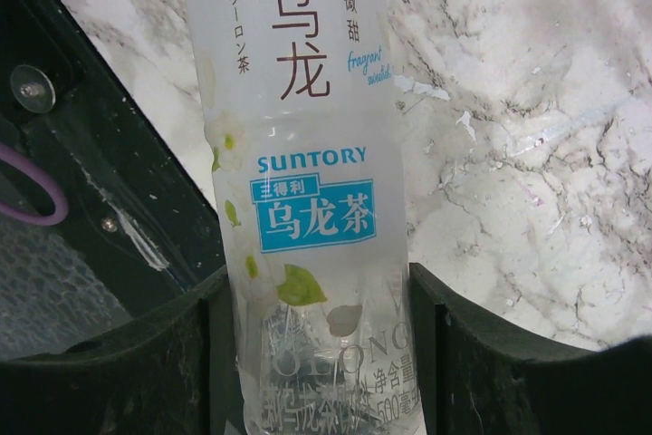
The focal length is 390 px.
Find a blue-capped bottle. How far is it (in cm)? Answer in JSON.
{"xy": [295, 70], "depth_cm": 10.0}
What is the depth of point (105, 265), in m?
0.313
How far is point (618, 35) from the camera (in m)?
0.200
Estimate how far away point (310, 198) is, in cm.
10.3
